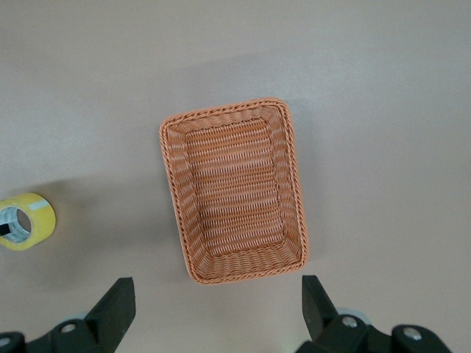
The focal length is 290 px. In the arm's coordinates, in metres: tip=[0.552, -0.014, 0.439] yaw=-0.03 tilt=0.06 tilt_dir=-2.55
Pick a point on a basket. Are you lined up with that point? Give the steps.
Basket: pixel (231, 165)
Spot straight below the gripper: (239, 175)
Error right in the picture ≈ -0.018 m
Error up in the picture ≈ 0.021 m
Picture right, in the arm's axes = (cos(yaw), sin(yaw)) = (cos(-0.03), sin(-0.03)) = (1.000, -0.030)
Picture up, in the arm's axes = (-sin(yaw), cos(yaw)) = (0.030, 1.000)
Move = error right * picture right + error up * picture up = -0.018 * (1.000, -0.030) + 0.021 * (0.030, 1.000) = (-0.017, 0.022) m
Target = tip + move = (0.552, -0.014) + (-0.017, 0.022) = (0.535, 0.008) m
Length of the move = sqrt((-0.017)^2 + 0.022^2) = 0.028 m
Lined up (within 0.02 m)? 0.028 >= 0.02, so no
